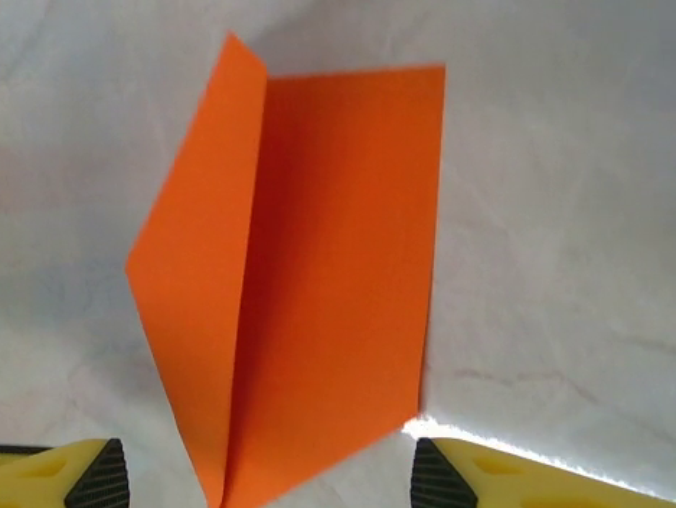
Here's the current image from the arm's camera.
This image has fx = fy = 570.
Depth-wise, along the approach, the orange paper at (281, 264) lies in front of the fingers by eleven centimetres.
